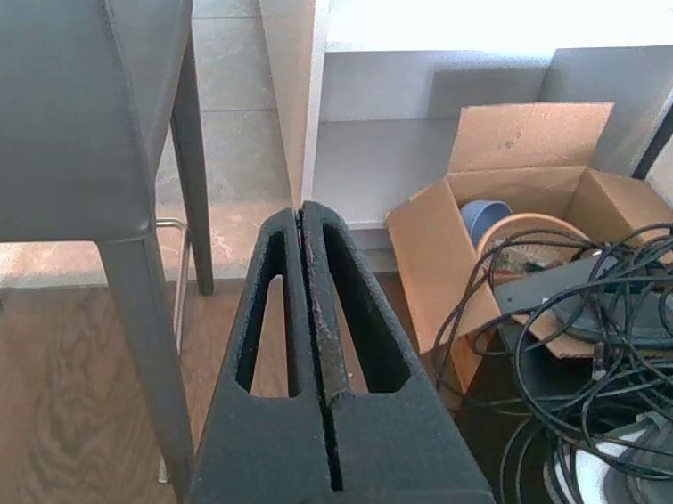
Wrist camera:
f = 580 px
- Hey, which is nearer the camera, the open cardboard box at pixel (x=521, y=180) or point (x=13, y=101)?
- The nearer one is point (x=13, y=101).
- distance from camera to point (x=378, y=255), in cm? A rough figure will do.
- Estimated at 111 centimetres.
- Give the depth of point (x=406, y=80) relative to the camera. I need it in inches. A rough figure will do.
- 47 inches or so.
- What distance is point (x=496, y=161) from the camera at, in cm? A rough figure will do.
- 97 centimetres.
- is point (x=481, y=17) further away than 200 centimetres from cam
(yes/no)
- No.
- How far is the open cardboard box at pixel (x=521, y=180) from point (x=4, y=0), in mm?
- It comes to 872 millimetres.
